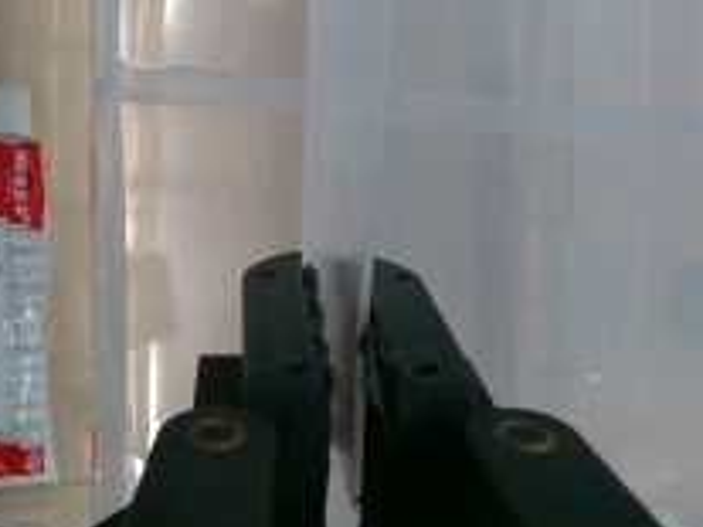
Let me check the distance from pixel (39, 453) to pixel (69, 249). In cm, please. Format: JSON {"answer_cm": 6.8}
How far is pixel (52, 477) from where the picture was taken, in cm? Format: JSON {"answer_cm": 22.7}
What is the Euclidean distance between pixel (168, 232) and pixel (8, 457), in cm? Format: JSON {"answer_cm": 9.0}
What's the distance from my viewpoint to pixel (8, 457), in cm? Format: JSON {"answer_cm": 21.7}
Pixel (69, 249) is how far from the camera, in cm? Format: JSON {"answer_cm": 24.2}
